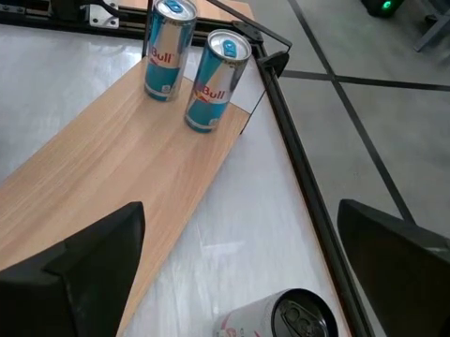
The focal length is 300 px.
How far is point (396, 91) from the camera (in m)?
2.379
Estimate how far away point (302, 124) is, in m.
1.888
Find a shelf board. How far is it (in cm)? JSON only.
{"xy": [127, 155], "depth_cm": 38.5}
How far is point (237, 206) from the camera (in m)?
0.449
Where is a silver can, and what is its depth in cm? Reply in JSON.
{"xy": [291, 314], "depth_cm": 23.1}
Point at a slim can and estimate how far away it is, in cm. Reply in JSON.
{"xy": [166, 37], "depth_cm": 35.9}
